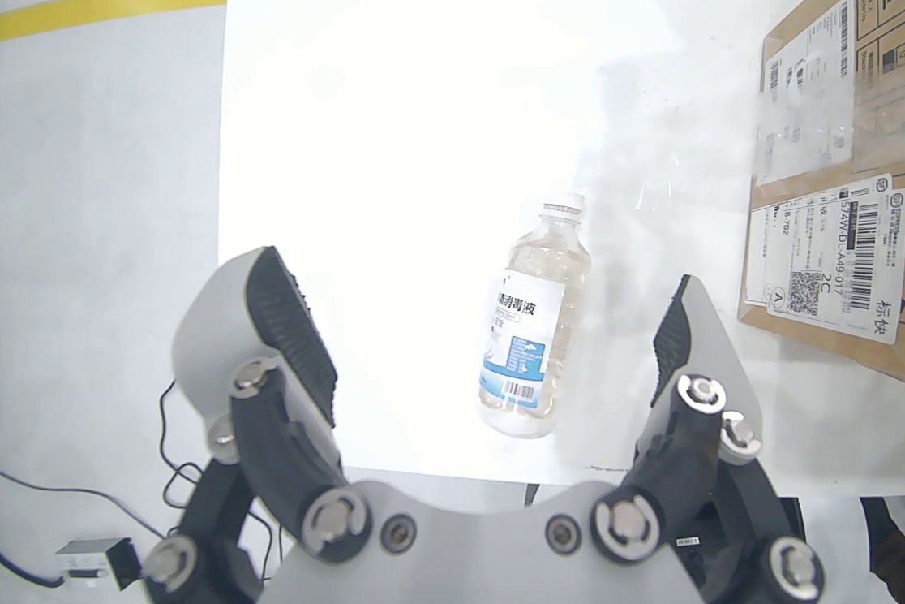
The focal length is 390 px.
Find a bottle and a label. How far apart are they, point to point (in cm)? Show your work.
Bottle: at (548, 266), depth ≈ 27.3 cm
Label: at (522, 326), depth ≈ 26.8 cm
Offset across the image ≈ 4.5 cm
Depth offset = 27.3 − 26.8 = 0.5 cm
Distance = √(offset across the image² + depth offset²) = √(4.5² + 0.5²) = 4.5 cm
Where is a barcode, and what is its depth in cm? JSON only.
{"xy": [868, 213], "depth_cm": 18.8}
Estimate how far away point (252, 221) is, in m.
0.359
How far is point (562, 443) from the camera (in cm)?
33.6
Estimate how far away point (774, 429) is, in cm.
31.7
